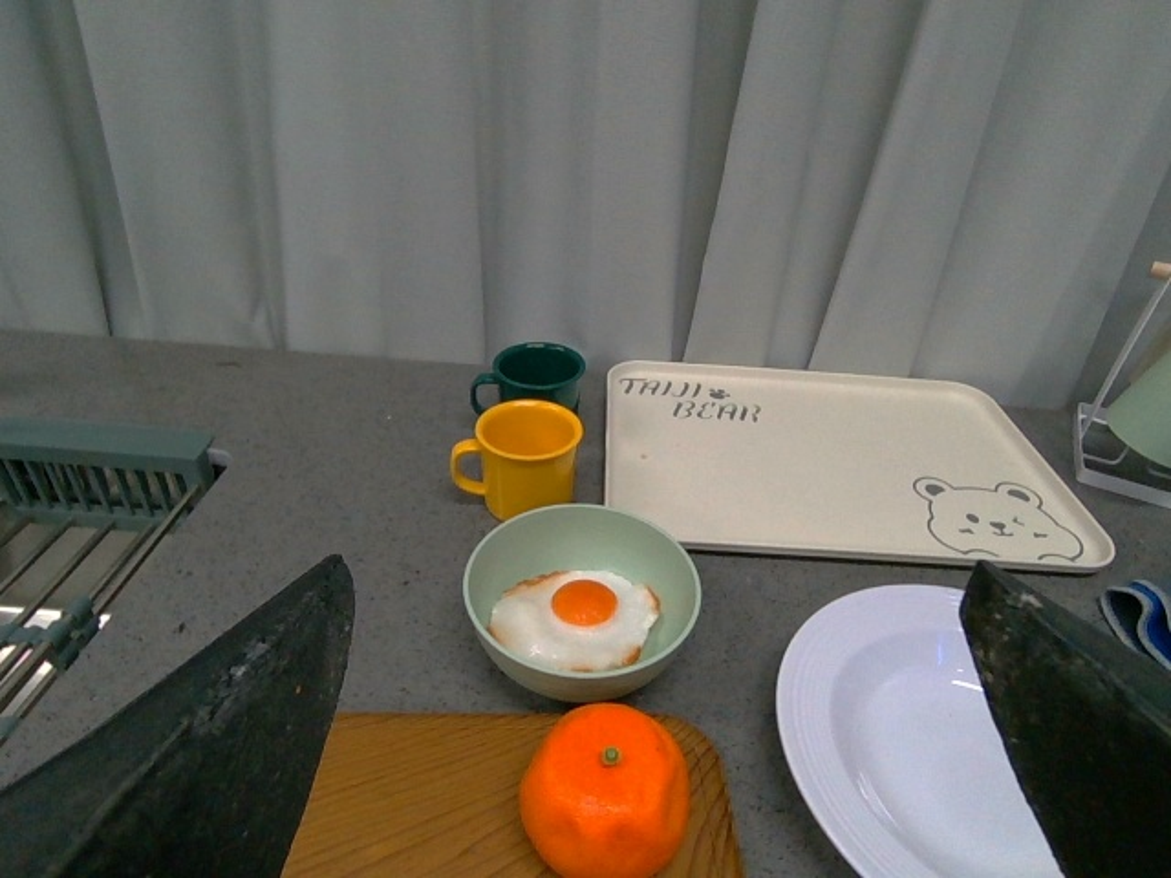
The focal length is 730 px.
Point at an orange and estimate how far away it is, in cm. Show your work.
Position in the image: (604, 785)
Edges: (520, 790), (688, 790)
Apparent size = 688 - 520 = 168 px
Actual size ~ 7.1 cm
Depth = focal length * actual size / apparent size = 730 * 7.1 / 168 = 30.9 cm
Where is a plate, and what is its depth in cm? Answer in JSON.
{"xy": [891, 745], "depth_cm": 39.0}
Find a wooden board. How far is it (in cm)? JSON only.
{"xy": [412, 796], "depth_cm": 34.3}
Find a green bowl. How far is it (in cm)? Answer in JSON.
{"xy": [575, 535], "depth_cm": 46.5}
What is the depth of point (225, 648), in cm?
7.7
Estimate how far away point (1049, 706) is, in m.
0.08
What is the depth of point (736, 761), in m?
0.39
